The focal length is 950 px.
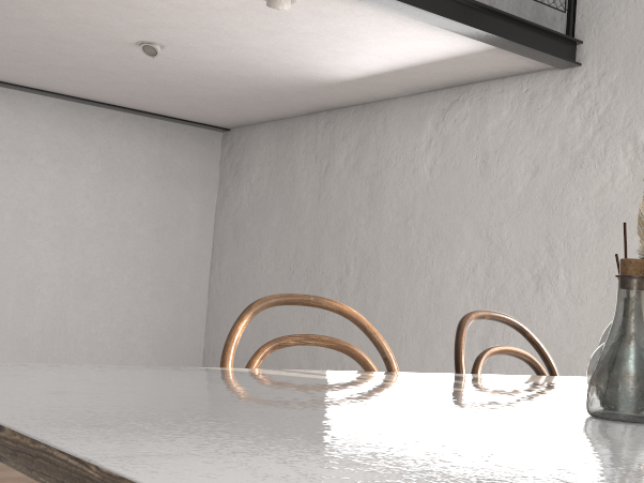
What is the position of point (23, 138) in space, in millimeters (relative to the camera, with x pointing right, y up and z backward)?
(-2430, 835, -7839)

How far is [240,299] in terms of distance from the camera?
8.41 metres

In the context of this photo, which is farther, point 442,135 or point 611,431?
point 442,135

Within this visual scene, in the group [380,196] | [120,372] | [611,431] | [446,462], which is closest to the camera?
[446,462]

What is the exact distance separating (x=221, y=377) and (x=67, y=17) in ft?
15.3

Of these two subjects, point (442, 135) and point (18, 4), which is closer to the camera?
point (18, 4)

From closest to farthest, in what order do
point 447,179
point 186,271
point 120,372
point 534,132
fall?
1. point 120,372
2. point 534,132
3. point 447,179
4. point 186,271

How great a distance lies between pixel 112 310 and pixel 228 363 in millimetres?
6729

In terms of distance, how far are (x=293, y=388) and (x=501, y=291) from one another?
476 cm

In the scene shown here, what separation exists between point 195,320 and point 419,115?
3.19 meters

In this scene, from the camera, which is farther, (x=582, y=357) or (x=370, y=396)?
(x=582, y=357)

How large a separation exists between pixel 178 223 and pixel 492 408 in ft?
24.9

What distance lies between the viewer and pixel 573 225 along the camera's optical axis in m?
5.55

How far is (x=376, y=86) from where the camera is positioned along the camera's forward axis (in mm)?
6651

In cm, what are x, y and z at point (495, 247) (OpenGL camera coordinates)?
(111, -4, -603)

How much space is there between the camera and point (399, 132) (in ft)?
22.7

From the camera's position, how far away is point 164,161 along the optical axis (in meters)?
8.60

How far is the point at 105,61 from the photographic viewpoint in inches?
261

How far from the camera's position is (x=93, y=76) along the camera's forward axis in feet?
23.4

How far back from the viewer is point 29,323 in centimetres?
786

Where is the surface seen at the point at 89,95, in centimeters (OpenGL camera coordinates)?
(-190, 119, -785)

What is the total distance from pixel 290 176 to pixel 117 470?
24.2ft

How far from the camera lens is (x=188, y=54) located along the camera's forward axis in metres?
6.22
